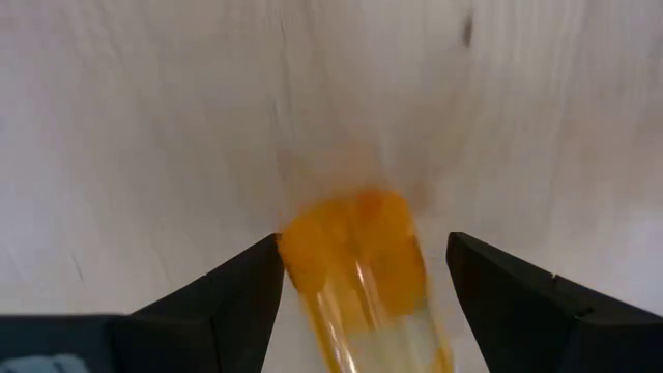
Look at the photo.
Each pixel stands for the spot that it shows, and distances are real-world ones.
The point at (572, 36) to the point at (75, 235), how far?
The actual distance between the point at (572, 36) and the point at (75, 235) is close to 16.7 cm.

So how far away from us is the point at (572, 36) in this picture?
Relative to the camera, the point at (572, 36) sits at a depth of 9.9 cm.

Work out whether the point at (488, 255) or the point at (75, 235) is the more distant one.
Between the point at (488, 255) and the point at (75, 235), the one lying at greater depth is the point at (75, 235).

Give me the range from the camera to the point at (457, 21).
The picture puts the point at (457, 21) at a depth of 9.3 cm.

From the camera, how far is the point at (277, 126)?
Looking through the camera, the point at (277, 126) is about 10.0 cm away.

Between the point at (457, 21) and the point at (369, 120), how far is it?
Measured in 3D, the distance from the point at (369, 120) to the point at (457, 21) is 3.6 cm.

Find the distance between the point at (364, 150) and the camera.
The depth of the point at (364, 150) is 10.7 cm.

